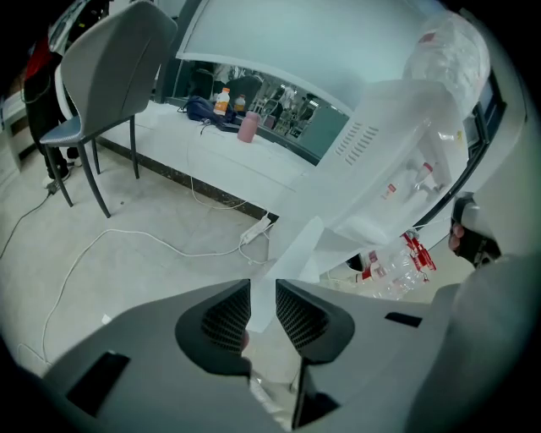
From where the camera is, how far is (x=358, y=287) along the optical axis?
0.59 m

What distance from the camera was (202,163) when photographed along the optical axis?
0.59m

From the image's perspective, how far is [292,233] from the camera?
19.39 inches

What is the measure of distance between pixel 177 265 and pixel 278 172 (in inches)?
23.62

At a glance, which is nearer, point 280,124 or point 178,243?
point 178,243

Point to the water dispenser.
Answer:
(397, 161)

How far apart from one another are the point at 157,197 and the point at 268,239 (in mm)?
674

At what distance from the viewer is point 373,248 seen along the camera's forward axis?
0.38 m

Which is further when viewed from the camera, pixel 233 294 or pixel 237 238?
pixel 237 238

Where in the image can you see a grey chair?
(114, 63)

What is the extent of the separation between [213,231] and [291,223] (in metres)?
0.39

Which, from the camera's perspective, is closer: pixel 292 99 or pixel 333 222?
pixel 333 222

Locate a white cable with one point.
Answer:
(128, 232)

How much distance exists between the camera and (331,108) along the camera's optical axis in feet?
2.12

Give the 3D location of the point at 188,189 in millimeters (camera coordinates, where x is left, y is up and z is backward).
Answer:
(492, 169, -706)

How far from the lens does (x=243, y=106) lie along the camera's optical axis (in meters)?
0.77

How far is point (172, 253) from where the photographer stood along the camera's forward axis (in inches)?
18.02

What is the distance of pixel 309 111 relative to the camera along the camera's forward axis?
753 millimetres

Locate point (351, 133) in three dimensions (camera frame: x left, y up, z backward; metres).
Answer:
(-0.255, 0.260, -0.313)

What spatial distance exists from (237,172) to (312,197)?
1.250 feet
